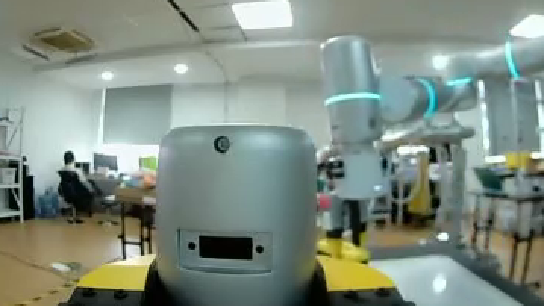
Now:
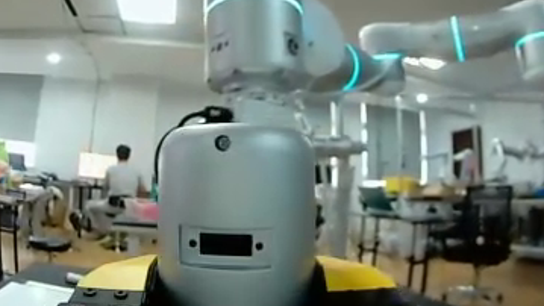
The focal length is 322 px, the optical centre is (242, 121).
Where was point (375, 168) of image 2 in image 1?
[493, 144]
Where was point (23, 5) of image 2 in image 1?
[144, 28]
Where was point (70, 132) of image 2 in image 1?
hidden
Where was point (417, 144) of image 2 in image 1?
[533, 116]
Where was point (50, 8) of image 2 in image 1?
[171, 27]
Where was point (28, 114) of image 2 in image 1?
[160, 120]
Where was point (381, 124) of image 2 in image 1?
[498, 98]
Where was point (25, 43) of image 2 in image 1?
[151, 59]
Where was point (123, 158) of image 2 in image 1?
hidden
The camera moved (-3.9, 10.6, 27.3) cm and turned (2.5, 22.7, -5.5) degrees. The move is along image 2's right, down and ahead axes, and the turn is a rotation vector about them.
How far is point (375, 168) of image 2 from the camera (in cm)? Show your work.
Same point in image 1: (493, 144)
Lens distortion: too large to triangulate
Depth by eye: about 455.0 cm
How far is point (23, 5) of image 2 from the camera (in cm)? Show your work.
Same point in image 1: (144, 28)
Lens distortion: too large to triangulate
Depth by eye: about 279.9 cm
